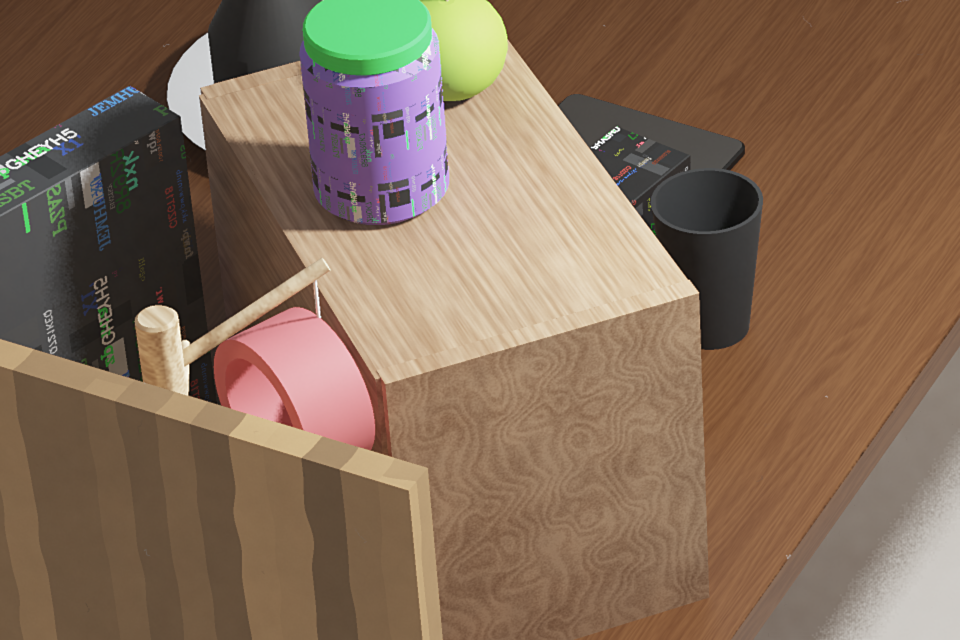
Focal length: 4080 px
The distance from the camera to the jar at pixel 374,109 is 8.2 feet.
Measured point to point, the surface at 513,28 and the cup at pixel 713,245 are 1.5 feet apart.
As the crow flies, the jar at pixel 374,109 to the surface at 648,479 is 1.0 feet.
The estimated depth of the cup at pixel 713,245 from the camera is 9.1 feet.
